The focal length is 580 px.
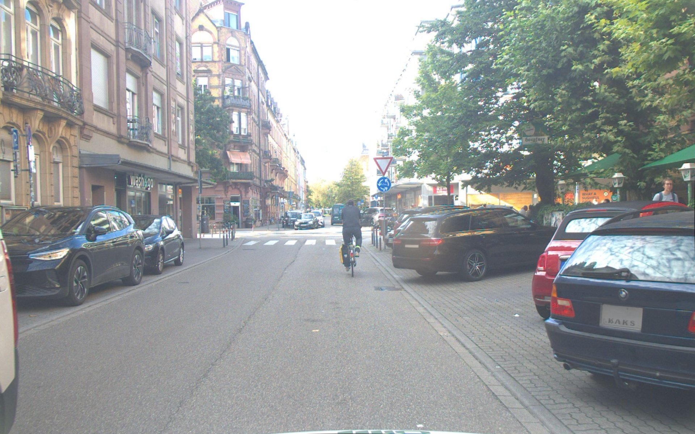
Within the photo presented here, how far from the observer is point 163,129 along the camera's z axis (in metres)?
29.2

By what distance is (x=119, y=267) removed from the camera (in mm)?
11321

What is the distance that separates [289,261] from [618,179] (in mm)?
9976

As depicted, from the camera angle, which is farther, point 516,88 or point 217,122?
point 217,122

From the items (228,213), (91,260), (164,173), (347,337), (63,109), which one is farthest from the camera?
(228,213)

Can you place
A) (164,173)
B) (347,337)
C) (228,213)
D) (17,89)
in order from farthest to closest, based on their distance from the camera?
(228,213) → (164,173) → (17,89) → (347,337)

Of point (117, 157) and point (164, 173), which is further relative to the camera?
point (164, 173)

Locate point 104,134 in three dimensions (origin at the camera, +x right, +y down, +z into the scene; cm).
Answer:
(-896, -272, 2103)

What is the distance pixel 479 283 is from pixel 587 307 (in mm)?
7603

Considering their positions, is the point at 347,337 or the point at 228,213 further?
the point at 228,213

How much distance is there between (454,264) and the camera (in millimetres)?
12234

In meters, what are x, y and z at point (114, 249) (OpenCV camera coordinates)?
(-4.43, 0.64, 10.87)

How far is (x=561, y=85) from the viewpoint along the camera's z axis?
16.9m

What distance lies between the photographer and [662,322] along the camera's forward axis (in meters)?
4.03

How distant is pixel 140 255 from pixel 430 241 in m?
6.23

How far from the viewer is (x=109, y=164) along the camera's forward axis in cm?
1920

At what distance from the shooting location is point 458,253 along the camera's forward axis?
483 inches

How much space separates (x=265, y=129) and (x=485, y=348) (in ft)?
219

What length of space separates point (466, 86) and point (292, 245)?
10.7m

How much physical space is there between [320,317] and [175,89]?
2503cm

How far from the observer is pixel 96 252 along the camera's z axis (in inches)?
403

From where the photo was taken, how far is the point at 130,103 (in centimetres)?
2485

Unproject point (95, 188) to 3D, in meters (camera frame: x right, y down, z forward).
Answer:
(-9.20, -0.86, 20.82)
